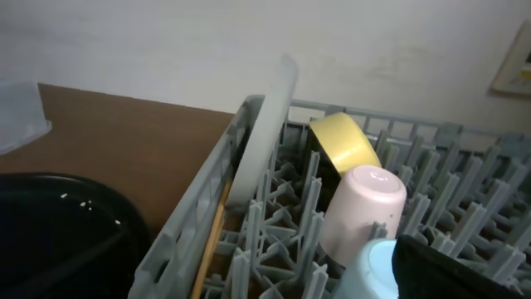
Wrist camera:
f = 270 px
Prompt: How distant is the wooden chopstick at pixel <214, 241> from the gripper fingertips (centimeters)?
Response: Distance is 19.3 cm.

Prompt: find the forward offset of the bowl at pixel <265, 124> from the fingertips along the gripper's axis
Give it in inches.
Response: 6.3 in ahead.

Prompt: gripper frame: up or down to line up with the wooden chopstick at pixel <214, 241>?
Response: It's down in the gripper's frame.

